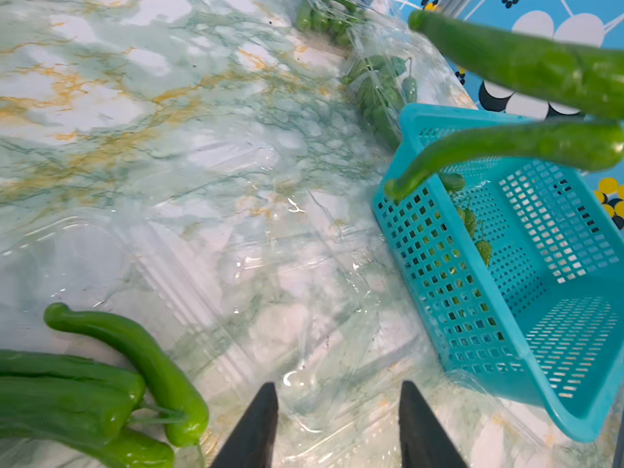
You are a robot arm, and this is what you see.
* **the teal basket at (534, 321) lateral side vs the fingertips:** right
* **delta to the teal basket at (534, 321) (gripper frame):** 25.5 cm right, 20.5 cm down, 24.3 cm forward
